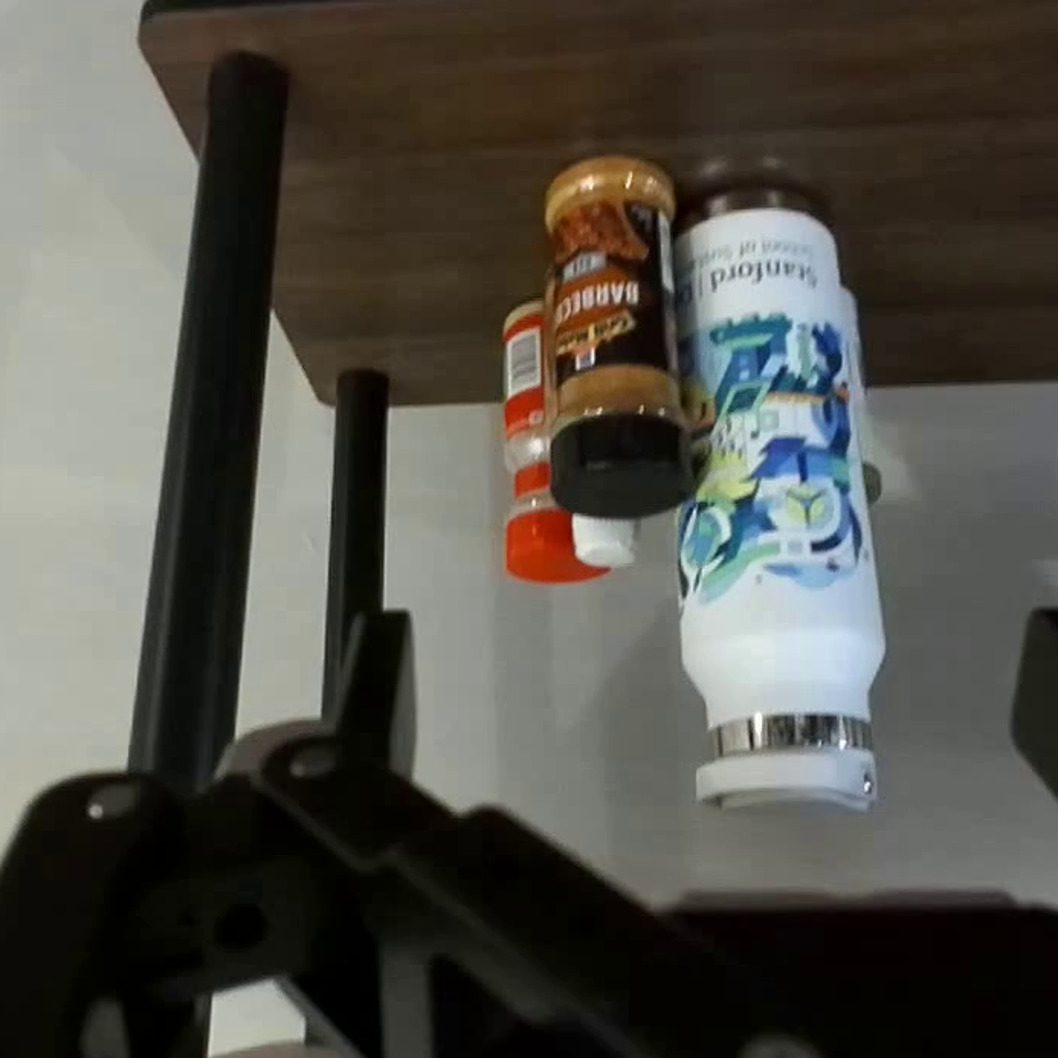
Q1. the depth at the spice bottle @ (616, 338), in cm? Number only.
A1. 43.1

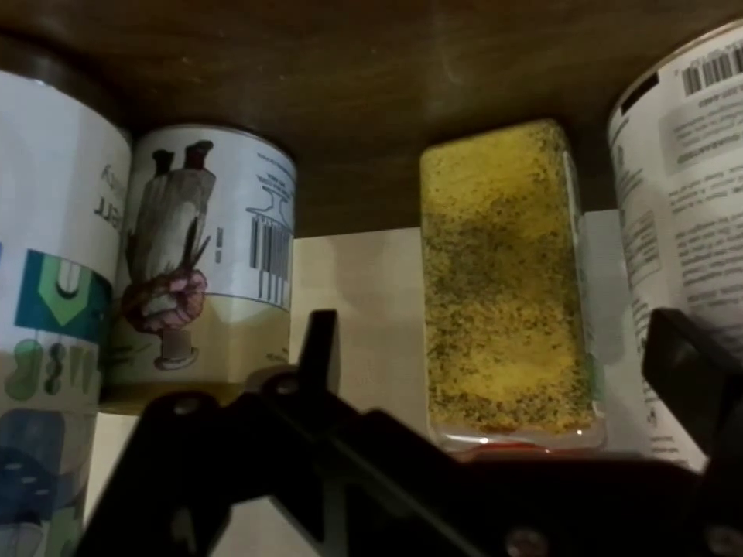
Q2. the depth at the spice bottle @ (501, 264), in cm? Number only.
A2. 19.6

